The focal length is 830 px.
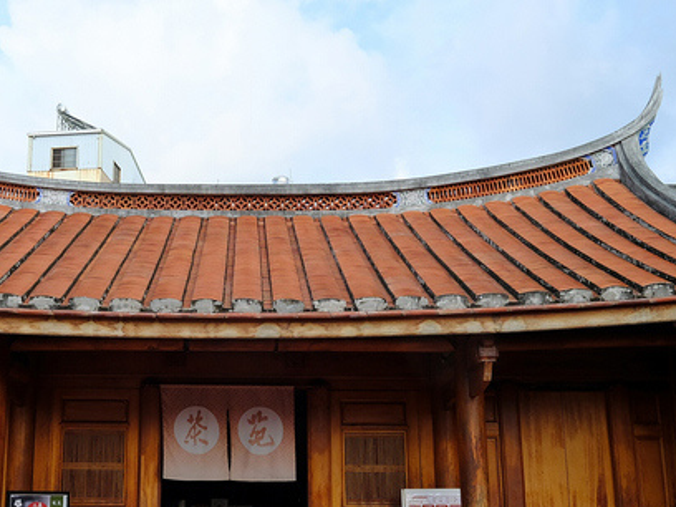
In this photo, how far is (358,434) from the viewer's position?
9825mm

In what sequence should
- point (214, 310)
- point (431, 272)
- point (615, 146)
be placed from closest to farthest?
point (214, 310), point (431, 272), point (615, 146)

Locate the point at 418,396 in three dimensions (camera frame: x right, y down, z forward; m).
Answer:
(0.93, 1.69, 9.99)

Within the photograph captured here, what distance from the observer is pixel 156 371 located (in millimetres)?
9605

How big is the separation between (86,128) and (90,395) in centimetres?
2052

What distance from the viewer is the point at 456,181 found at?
39.3 ft

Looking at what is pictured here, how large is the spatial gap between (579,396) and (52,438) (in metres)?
6.21

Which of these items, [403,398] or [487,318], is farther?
[403,398]

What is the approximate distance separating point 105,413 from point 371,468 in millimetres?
3189

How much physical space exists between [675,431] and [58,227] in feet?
26.0

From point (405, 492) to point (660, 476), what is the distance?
3.11m

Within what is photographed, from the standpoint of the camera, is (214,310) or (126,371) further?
(126,371)

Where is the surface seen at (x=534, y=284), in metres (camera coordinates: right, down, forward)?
(1.88, 0.31, 8.46)

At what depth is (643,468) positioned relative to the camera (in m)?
10.1

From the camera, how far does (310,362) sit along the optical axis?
9.84 m

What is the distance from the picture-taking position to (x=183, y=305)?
25.6 feet

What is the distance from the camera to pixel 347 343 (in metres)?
8.47

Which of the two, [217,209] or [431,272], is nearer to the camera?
[431,272]

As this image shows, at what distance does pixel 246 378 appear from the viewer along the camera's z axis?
9.72m

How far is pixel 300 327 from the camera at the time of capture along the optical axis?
25.6 feet

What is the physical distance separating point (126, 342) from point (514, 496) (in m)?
4.84

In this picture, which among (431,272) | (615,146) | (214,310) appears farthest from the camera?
(615,146)

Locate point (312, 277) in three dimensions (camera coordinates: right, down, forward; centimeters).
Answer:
(-30, 27, 931)
